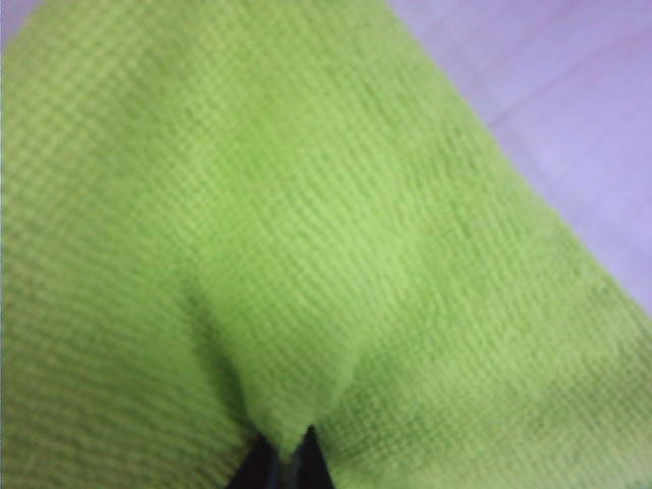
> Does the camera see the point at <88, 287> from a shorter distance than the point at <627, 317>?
Yes
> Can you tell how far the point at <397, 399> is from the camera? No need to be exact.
The point at <397, 399> sits about 10 cm away.
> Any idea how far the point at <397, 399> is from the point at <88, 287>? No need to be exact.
I'd say 6 cm.
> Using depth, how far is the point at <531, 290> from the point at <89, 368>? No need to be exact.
About 9 cm apart.
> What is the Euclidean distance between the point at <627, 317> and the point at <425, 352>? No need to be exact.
They're about 5 cm apart.
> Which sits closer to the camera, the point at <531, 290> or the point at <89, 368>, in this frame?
The point at <89, 368> sits closer.
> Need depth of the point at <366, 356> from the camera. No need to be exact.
It's about 10 cm away.
